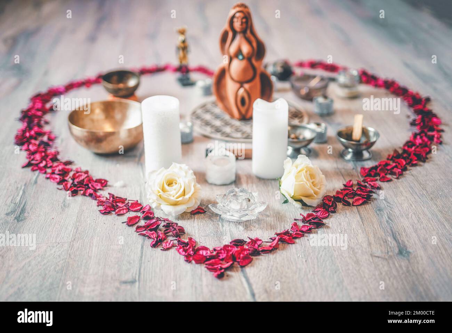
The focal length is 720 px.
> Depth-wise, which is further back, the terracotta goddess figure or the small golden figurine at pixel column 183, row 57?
the small golden figurine
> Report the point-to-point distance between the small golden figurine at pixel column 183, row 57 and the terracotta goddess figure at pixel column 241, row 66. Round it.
0.3 m
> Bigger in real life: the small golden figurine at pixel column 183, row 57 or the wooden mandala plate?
the wooden mandala plate
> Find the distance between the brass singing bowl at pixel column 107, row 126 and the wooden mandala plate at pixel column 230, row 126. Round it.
0.2 m
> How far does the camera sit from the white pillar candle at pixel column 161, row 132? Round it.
1.1 m
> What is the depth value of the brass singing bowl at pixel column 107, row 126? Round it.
1.3 m
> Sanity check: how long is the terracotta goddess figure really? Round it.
0.2 m
